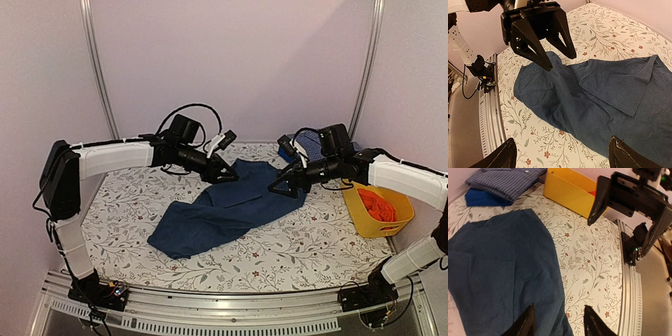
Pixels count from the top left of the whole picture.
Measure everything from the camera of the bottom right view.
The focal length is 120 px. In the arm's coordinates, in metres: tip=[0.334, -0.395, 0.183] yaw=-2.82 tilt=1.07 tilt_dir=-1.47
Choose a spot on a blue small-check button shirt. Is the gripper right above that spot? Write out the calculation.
Blue small-check button shirt: pixel (506, 180)
Where the gripper would land: (529, 315)
Error right in the picture ≈ -0.152 m
Error up in the picture ≈ 0.372 m
Picture right, in the arm's axes = (cos(yaw), sin(yaw)) = (cos(-2.82), sin(-2.82)) = (-0.949, -0.316)
Picture up, in the arm's axes = (-sin(yaw), cos(yaw)) = (0.316, -0.949)
Move = error right · picture right + error up · picture up = -0.152 · (-0.949, -0.316) + 0.372 · (0.316, -0.949) = (0.262, -0.305) m
New position = tip + move = (0.334, -0.395) + (0.262, -0.305) = (0.596, -0.700) m
Distance to move = √(0.262² + (-0.305)²) = 0.402 m
Lined up (within 0.02 m)? 0.402 ≥ 0.02, so no
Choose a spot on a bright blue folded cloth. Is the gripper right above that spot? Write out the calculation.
Bright blue folded cloth: pixel (483, 197)
Where the gripper would land: (529, 315)
Error right in the picture ≈ -0.213 m
Error up in the picture ≈ 0.314 m
Picture right, in the arm's axes = (cos(yaw), sin(yaw)) = (cos(-2.82), sin(-2.82)) = (-0.949, -0.316)
Picture up, in the arm's axes = (-sin(yaw), cos(yaw)) = (0.316, -0.949)
Move = error right · picture right + error up · picture up = -0.213 · (-0.949, -0.316) + 0.314 · (0.316, -0.949) = (0.301, -0.231) m
New position = tip + move = (0.334, -0.395) + (0.301, -0.231) = (0.635, -0.626) m
Distance to move = √(0.301² + (-0.231)²) = 0.379 m
Lined up (within 0.02 m)? 0.379 ≥ 0.02, so no
